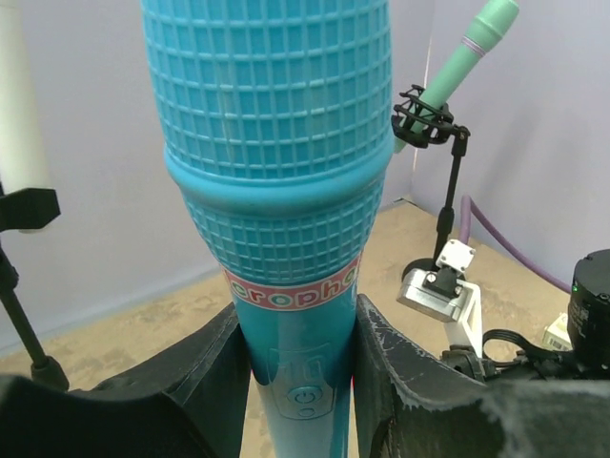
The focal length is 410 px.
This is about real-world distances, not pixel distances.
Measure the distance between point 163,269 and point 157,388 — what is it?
692 mm

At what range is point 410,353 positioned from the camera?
0.091m

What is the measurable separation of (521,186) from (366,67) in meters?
0.789

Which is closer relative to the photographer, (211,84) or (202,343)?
(211,84)

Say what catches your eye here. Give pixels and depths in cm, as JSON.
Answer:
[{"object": "blue microphone", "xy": [277, 143], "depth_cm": 6.3}]

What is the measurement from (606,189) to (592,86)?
0.527 feet

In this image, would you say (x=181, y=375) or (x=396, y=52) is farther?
(x=396, y=52)

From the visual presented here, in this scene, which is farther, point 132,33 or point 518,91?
point 518,91

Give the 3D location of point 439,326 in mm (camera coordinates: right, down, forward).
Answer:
(209, 151, 622)

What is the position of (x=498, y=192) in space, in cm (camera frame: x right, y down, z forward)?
(38.3, -7.2, 78.7)

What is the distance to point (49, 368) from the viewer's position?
39.4 centimetres

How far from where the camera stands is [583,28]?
57.9cm

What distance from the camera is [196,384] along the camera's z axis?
74 mm

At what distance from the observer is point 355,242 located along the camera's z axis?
3.24 inches

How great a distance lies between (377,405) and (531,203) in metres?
0.770

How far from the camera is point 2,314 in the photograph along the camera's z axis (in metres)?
0.607

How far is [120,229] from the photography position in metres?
0.653

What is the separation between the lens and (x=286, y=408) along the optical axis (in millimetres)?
117
